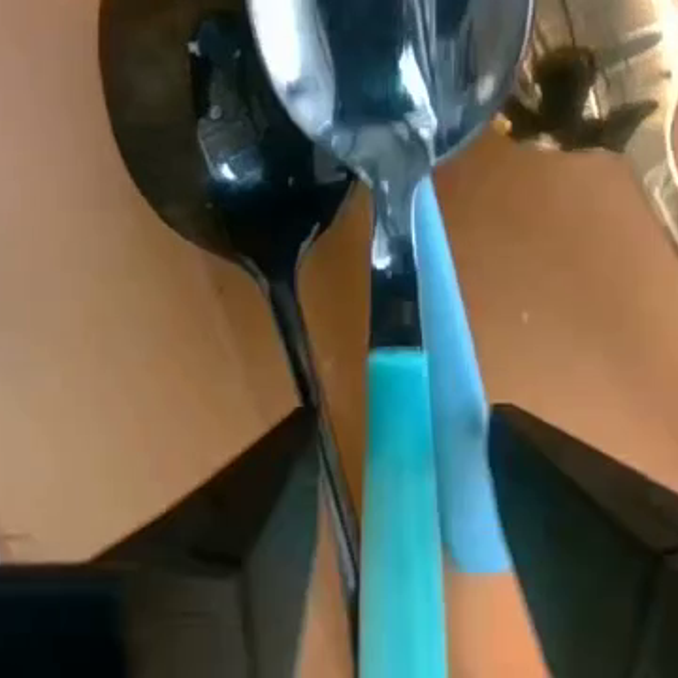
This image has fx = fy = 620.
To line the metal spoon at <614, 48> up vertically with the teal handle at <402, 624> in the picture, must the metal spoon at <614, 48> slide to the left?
yes
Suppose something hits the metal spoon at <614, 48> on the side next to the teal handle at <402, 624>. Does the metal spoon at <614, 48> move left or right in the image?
right
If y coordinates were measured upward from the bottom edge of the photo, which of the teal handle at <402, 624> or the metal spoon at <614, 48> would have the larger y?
the metal spoon
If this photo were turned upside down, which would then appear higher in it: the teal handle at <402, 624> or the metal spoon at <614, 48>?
the teal handle
